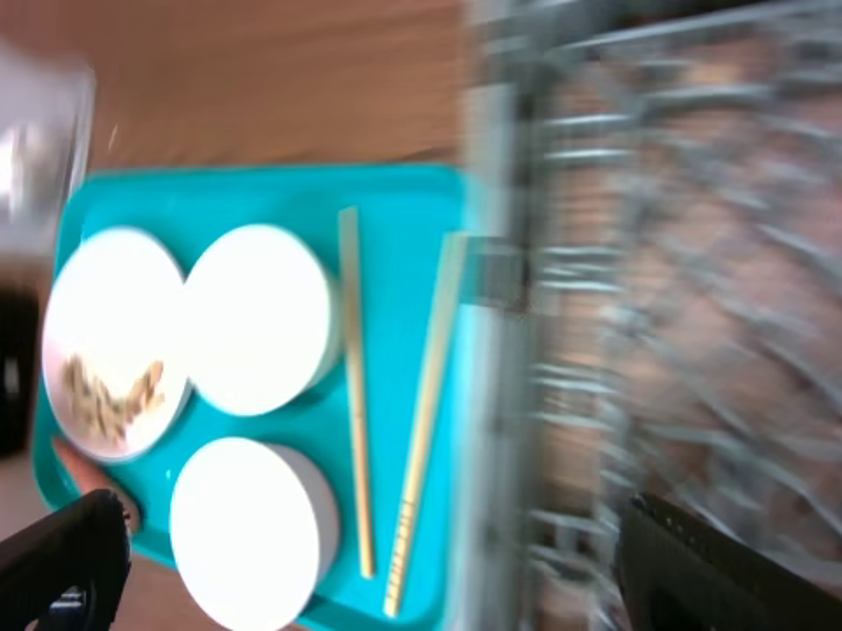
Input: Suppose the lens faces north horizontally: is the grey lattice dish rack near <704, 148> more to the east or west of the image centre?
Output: East
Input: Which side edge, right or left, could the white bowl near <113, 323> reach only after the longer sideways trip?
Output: Right
